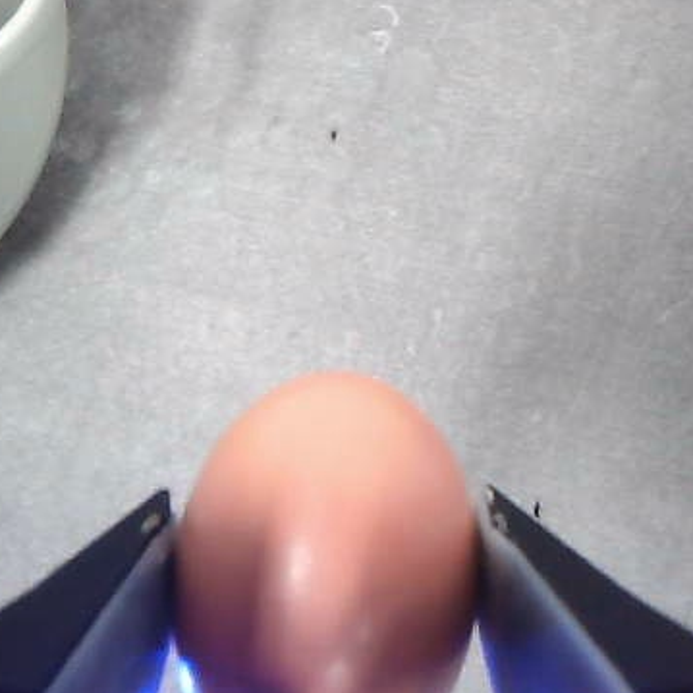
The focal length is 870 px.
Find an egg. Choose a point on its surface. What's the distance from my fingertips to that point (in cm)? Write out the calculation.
Where the fingertips would meet: pixel (325, 512), depth ≈ 13.4 cm
Egg: pixel (325, 558), depth ≈ 10.1 cm
Ahead = object depth - fingertip depth = 10.1 - 13.4 = -3.3 cm
Right of the fingertips ≈ 0.0 cm
Down from the fingertips ≈ -0.1 cm
Distance = √(ahead² + right² + down²) = √((-3.3)² + 0.0² + (-0.1)²) = 3.3 cm
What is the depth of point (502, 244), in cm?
33.7
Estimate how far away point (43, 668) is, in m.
0.081
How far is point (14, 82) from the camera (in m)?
0.280
